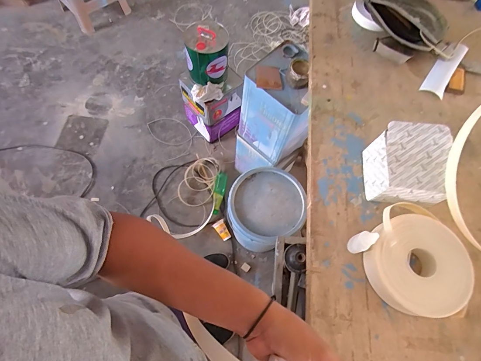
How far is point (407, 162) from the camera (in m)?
0.517
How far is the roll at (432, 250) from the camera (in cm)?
52.2
